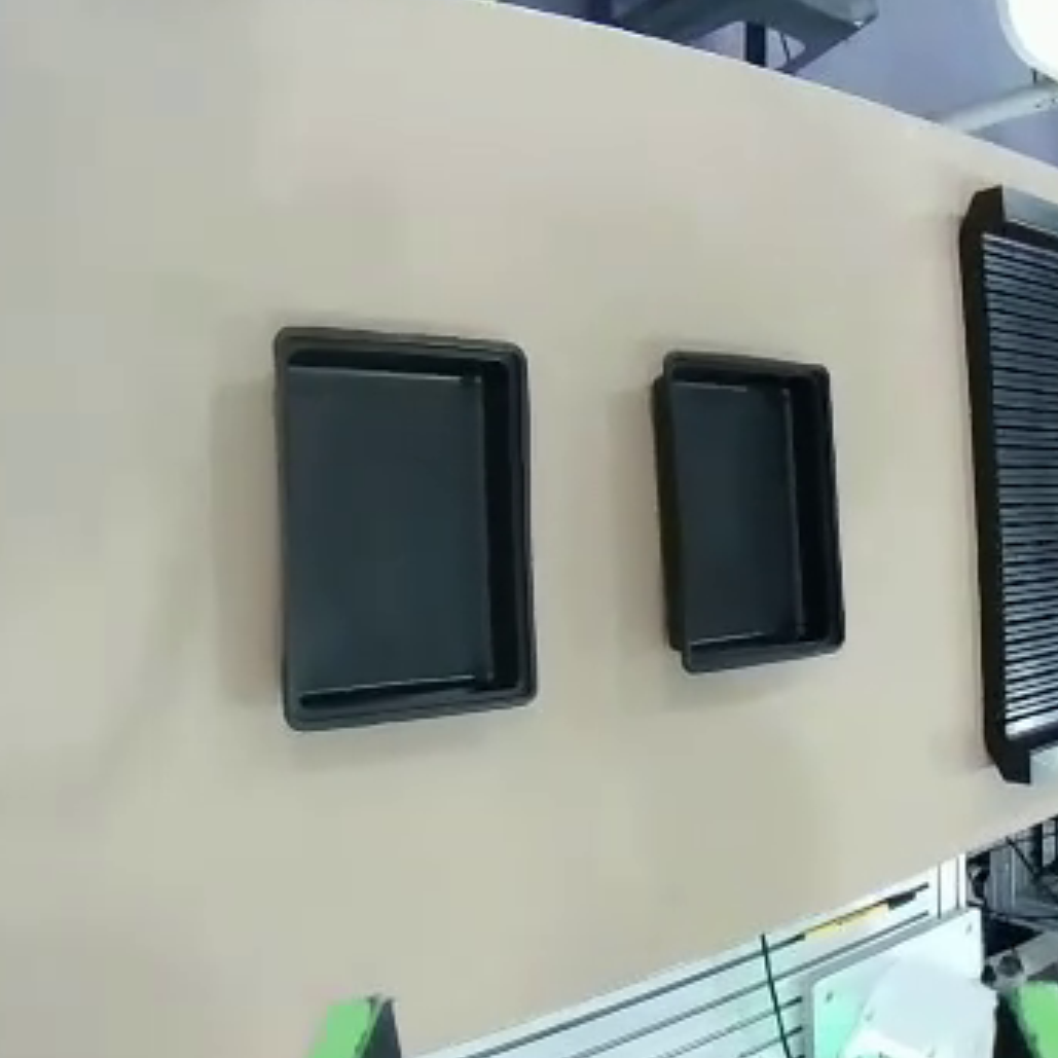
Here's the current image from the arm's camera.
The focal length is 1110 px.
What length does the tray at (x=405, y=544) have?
Looks like 18.9 centimeters.
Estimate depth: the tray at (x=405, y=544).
Roughly 55.9 centimeters from the viewpoint.
